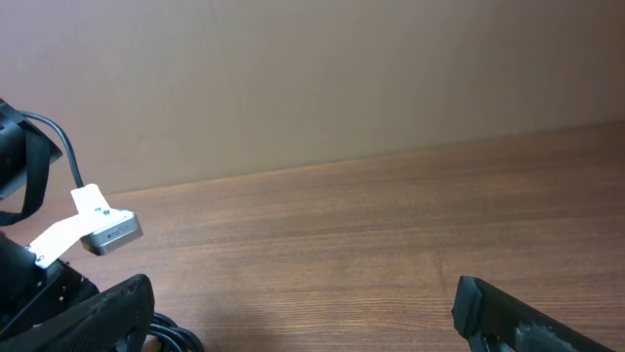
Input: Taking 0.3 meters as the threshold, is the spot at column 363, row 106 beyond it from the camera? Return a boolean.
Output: True
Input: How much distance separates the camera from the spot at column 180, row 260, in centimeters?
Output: 44.3 centimeters.
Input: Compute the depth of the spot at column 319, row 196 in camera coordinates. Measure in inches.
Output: 20.6 inches.
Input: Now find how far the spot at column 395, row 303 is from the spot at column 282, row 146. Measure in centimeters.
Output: 40.5 centimeters.
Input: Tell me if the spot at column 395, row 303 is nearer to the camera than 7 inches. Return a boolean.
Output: False
